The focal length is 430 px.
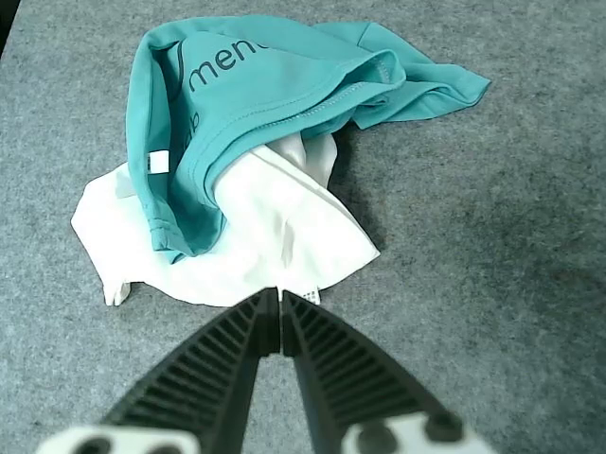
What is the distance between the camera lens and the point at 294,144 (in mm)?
253

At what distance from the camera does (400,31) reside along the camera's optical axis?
0.332 m

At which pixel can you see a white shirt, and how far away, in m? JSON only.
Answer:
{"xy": [266, 246], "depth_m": 0.266}

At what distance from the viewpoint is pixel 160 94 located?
0.283 meters

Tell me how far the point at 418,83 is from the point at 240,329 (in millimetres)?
242

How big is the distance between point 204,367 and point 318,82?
19.9 cm

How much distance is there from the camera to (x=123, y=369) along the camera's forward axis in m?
0.322

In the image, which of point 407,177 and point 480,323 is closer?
point 480,323

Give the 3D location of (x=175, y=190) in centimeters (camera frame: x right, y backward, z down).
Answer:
(-8.5, -28.9, -2.5)

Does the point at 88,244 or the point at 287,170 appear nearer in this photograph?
the point at 287,170

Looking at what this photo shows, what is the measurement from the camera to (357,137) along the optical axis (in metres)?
0.319

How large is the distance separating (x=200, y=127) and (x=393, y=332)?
181 mm

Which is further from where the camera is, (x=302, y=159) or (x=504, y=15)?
(x=504, y=15)

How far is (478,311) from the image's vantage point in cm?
27.4

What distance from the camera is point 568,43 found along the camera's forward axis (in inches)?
11.76

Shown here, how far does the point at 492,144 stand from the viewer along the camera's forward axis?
0.969 ft

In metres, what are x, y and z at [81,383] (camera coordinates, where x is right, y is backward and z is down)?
(-0.167, -0.327, 0.119)

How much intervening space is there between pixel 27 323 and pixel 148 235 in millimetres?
149
